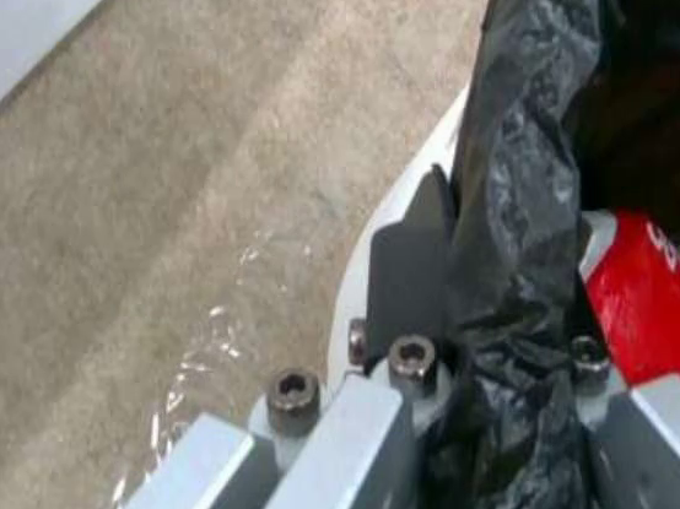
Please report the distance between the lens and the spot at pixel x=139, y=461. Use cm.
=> about 40.8 cm
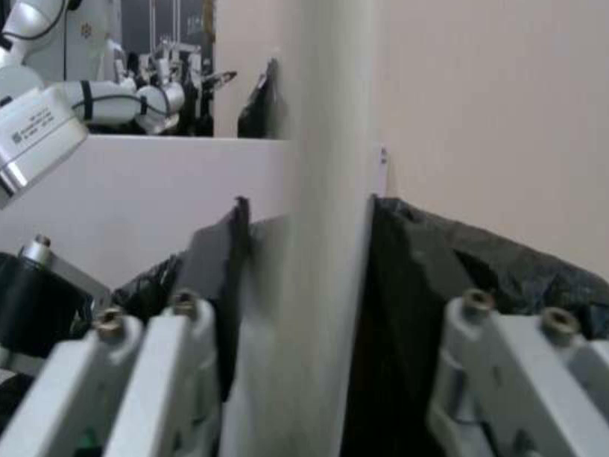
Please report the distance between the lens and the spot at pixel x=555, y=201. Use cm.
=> about 75.4 cm
